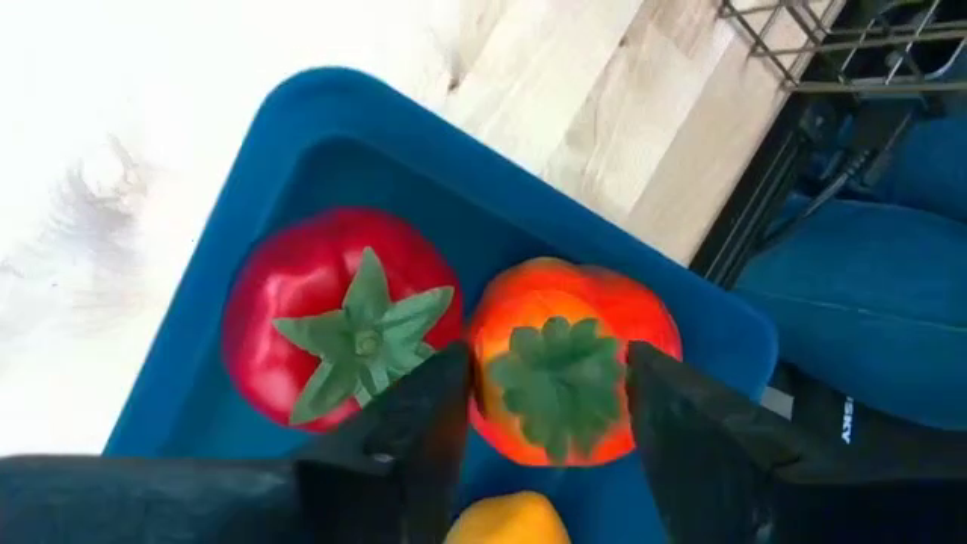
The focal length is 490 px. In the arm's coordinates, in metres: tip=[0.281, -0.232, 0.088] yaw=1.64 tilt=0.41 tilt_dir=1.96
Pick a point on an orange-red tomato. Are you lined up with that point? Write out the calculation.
Orange-red tomato: pixel (559, 384)
Spot straight below the gripper: (532, 362)
Offset right in the image ≈ -0.002 m
Offset up in the image ≈ 0.002 m
Image right, in the arm's axes = (cos(yaw), sin(yaw)) = (cos(1.64), sin(1.64)) = (-0.069, 0.998)
Image up, in the arm's axes = (-sin(yaw), cos(yaw)) = (-0.998, -0.069)
Move = offset right * image right + offset up * image up = -0.002 * (-0.069, 0.998) + 0.002 * (-0.998, -0.069) = (-0.002, -0.002) m
New position = tip + move = (0.281, -0.232) + (-0.002, -0.002) = (0.279, -0.234) m
Length of the move = sqrt((-0.002)^2 + (-0.002)^2) = 0.003 m
Lined up (within 0.02 m)? 0.003 < 0.02, so yes
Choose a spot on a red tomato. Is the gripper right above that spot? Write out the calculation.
Red tomato: pixel (340, 324)
Spot straight below the gripper: (532, 362)
Offset right in the image ≈ -0.038 m
Offset up in the image ≈ 0.006 m
Image right, in the arm's axes = (cos(yaw), sin(yaw)) = (cos(1.64), sin(1.64)) = (-0.069, 0.998)
Image up, in the arm's axes = (-sin(yaw), cos(yaw)) = (-0.998, -0.069)
Move = offset right * image right + offset up * image up = -0.038 * (-0.069, 0.998) + 0.006 * (-0.998, -0.069) = (-0.003, -0.038) m
New position = tip + move = (0.281, -0.232) + (-0.003, -0.038) = (0.278, -0.270) m
Length of the move = sqrt((-0.003)^2 + (-0.038)^2) = 0.038 m
Lined up (within 0.02 m)? 0.038 >= 0.02, so no
